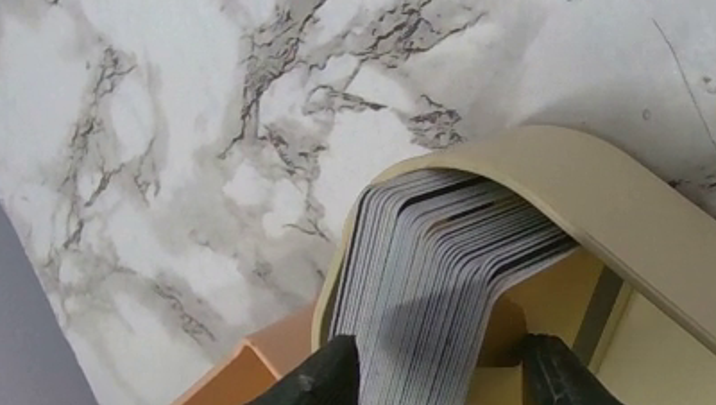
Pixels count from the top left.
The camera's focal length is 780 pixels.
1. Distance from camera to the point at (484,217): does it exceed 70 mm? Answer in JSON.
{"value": true}
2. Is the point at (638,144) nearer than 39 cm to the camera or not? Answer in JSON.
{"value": true}
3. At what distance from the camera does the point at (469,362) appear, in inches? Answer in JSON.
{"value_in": 5.4}
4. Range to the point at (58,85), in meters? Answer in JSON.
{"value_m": 0.350}
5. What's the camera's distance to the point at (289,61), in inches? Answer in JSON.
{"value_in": 9.5}
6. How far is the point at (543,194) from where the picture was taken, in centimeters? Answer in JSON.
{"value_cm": 13.1}
